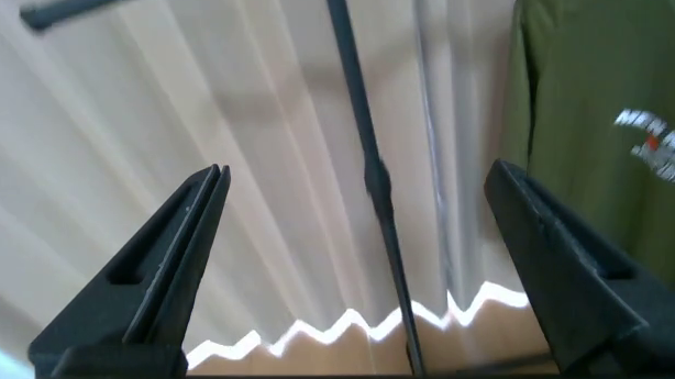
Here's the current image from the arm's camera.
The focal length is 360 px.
<question>Please report the distance between the lens and the surface at (660, 212).
1. 0.516 m
2. 1.101 m
3. 2.347 m
4. 5.002 m</question>
<answer>1</answer>
<question>So how far away from us is the surface at (119, 74) in this picture?
1. 0.659 m
2. 1.366 m
3. 0.318 m</question>
<answer>1</answer>
<question>Estimate the distance from the camera to the surface at (104, 93).
1. 1.288 m
2. 0.672 m</question>
<answer>2</answer>
<question>what depth is the surface at (235, 314) at
1. 2.267 m
2. 4.454 m
3. 0.587 m
4. 1.154 m</question>
<answer>4</answer>
<question>Which of the surface at (542, 133) and the surface at (457, 352) is at the front, depth-wise?
1. the surface at (457, 352)
2. the surface at (542, 133)</question>
<answer>2</answer>
